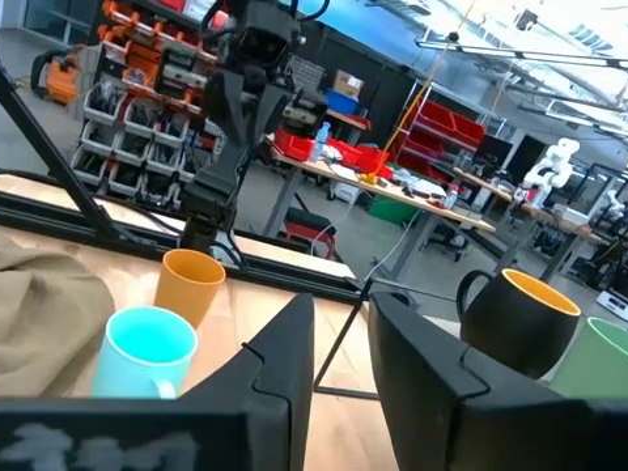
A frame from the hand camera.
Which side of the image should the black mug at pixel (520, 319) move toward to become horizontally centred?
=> Left
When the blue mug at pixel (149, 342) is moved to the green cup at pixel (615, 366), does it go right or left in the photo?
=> Right
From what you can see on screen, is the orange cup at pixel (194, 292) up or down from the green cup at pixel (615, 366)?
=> Up
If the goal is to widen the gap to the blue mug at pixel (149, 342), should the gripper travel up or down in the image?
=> Up
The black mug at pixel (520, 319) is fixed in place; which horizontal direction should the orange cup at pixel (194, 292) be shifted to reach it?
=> Right
